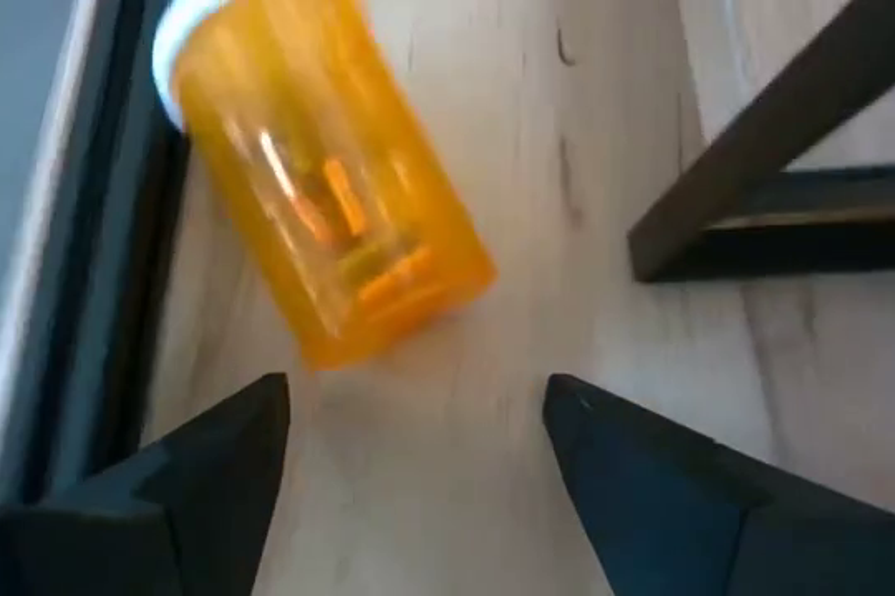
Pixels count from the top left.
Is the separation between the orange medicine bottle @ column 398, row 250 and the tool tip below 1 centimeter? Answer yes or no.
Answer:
no
